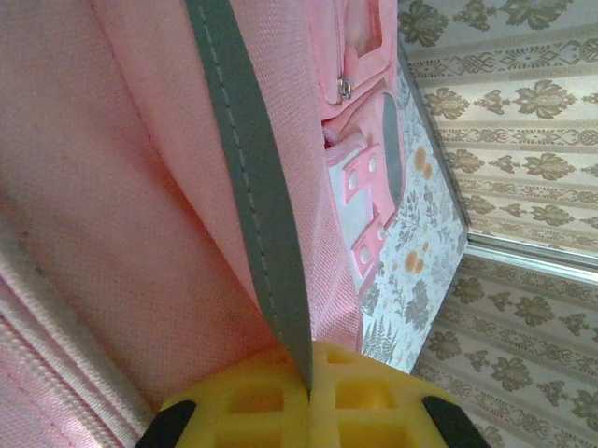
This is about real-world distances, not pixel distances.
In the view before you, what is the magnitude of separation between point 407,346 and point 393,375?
2.303 feet

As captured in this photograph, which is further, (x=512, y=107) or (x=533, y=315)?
(x=533, y=315)

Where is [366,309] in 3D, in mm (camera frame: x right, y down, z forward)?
(102, 134, 574)

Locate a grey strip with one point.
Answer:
(252, 187)

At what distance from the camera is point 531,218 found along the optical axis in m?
0.722

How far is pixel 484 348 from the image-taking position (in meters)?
0.761

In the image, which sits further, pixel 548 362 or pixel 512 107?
pixel 548 362

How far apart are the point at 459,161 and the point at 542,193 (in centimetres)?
15.3

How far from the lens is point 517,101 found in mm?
514

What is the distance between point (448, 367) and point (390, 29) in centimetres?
72.7

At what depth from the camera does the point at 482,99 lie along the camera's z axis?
0.543 meters

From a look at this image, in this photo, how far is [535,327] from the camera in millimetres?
734

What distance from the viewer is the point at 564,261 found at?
29.64 inches

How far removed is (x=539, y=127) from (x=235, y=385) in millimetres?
612

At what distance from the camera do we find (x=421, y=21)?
48.6cm

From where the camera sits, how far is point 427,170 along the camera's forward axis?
24.81 inches

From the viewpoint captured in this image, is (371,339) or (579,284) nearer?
(371,339)

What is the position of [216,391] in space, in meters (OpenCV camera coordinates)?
(-0.016, 0.031, 0.067)
